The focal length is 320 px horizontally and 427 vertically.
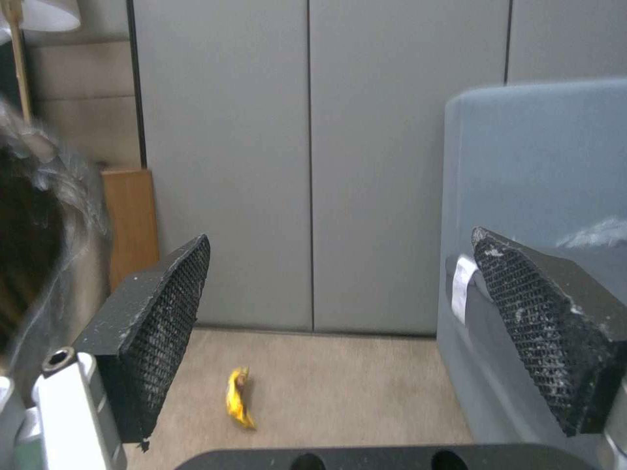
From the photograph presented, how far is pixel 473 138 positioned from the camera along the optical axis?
556mm

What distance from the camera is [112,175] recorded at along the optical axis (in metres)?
0.808

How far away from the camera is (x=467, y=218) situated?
0.587m

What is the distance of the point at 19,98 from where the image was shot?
0.902 metres
